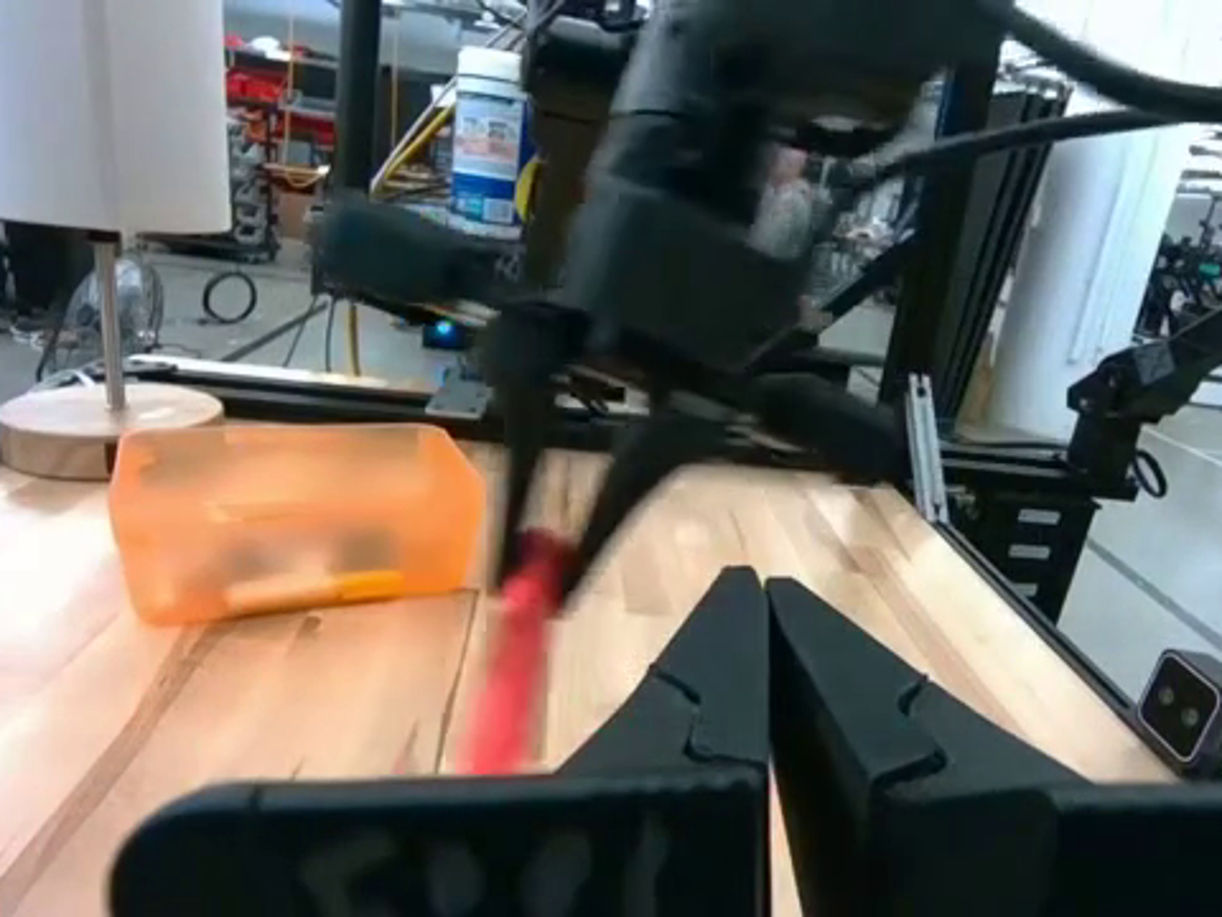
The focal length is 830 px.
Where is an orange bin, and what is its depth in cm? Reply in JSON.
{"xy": [273, 518], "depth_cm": 41.9}
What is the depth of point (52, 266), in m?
2.910
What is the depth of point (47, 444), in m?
0.536
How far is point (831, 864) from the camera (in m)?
0.073
